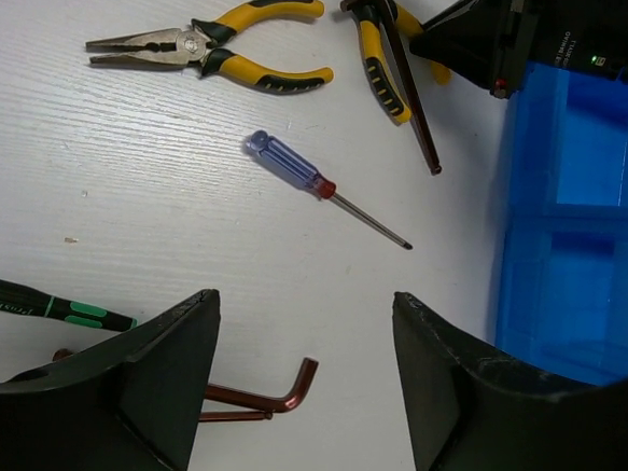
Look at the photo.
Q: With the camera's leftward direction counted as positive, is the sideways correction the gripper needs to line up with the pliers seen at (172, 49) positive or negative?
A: positive
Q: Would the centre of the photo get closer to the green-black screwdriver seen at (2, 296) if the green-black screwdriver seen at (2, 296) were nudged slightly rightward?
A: yes
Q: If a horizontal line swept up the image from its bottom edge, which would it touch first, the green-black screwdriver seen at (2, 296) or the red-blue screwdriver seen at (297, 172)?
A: the green-black screwdriver
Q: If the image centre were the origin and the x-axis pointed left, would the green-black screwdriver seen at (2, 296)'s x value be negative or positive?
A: positive
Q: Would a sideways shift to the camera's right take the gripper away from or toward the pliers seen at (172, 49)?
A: away from
